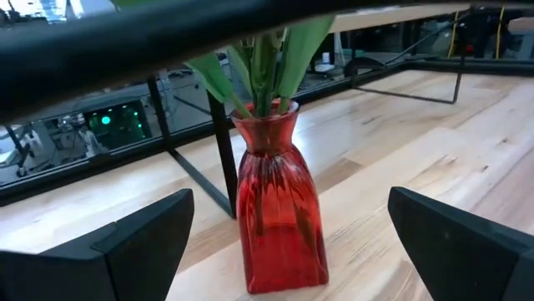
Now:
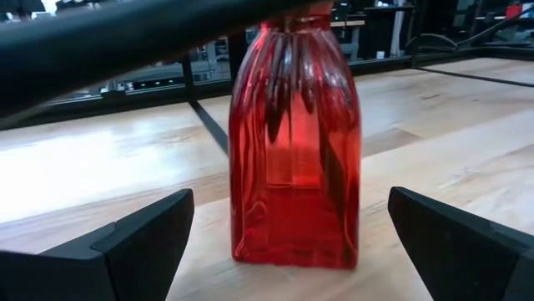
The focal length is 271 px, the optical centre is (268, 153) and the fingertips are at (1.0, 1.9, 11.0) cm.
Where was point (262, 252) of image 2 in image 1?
[267, 283]
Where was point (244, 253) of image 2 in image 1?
[255, 287]
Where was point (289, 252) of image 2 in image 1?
[284, 279]
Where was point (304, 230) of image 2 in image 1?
[292, 265]
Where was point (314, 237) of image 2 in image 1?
[298, 268]
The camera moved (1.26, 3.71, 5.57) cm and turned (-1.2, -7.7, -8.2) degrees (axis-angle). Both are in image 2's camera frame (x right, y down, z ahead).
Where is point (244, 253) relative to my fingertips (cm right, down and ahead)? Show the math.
In image 1: (255, 287)
Lens distortion: small
With the camera's turn undone = (255, 287) rotated by (1.2, 7.7, 8.2) degrees = (273, 279)
Shift in x = 273 − 244 = 29 px
Pixels from centre = 273 − 268 = 5 px
Depth = (focal length × move right − pixels from centre × move ahead) / shift = (271 × 1.26 − 5 × 5.57) / 29 = (341.46 − 27.85) / 29 = 313.61 / 29 = 10.8 cm
Right of the camera = (x − centre x) × depth / focal length = (244 − 268) × 10.8 / 271 = -1.0 cm
Down from the camera = (y − centre y) × depth / focal length = (253 − 153) × 10.8 / 271 = 4.0 cm
From the fingertips = (right, down, depth) − fingertips = (-1.0, 4.0, 10.8) − (1.0, 1.9, 11.0) = (-2.0, 2.1, -0.2) cm
Between the fingers? no
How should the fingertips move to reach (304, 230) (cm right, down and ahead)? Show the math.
In image 1: (292, 265)
Lens distortion: small
With the camera's turn undone = (292, 265) rotated by (1.2, 7.7, 8.2) degrees = (313, 265)
Shift in y = 265 − 230 = 35 px
Pixels from centre = 265 − 153 = 112 px
Depth = (focal length × move down − pixels from centre × move ahead) / shift = (271 × 3.71 − 112 × 5.57) / 35 = (1005.41 − 623.84) / 35 = 381.57 / 35 = 10.9 cm
Right of the camera = (x − centre x) × depth / focal length = (304 − 268) × 10.9 / 271 = 1.4 cm
Down from the camera = (y − centre y) × depth / focal length = (230 − 153) × 10.9 / 271 = 3.1 cm
From the fingertips = (right, down, depth) − fingertips = (1.4, 3.1, 10.9) − (1.0, 1.9, 11.0) = (0.4, 1.2, -0.1) cm
Between the fingers? maybe
